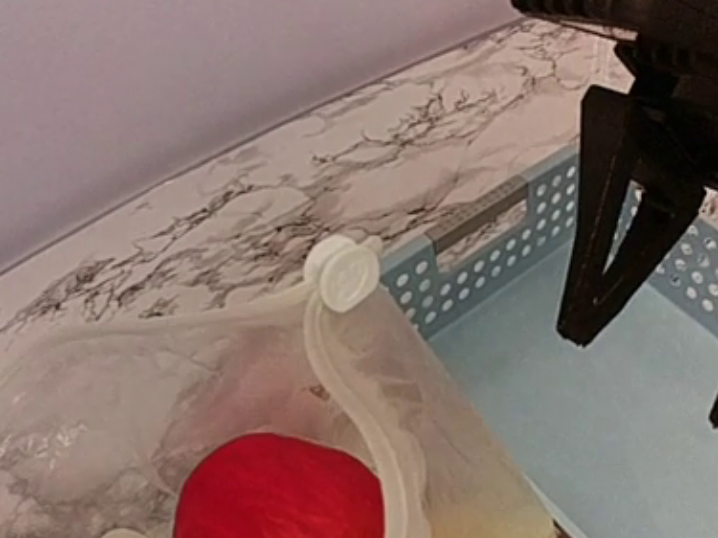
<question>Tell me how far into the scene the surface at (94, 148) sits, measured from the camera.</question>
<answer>Approx. 57.4 centimeters</answer>
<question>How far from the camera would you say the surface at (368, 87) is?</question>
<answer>Approx. 66.5 centimeters</answer>
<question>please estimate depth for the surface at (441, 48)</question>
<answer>Approx. 71.4 centimeters</answer>
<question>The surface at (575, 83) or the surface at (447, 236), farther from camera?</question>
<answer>The surface at (575, 83)</answer>
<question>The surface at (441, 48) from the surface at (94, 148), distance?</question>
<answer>Approx. 39.8 centimeters</answer>
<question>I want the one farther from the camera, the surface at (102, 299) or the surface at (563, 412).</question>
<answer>The surface at (102, 299)</answer>
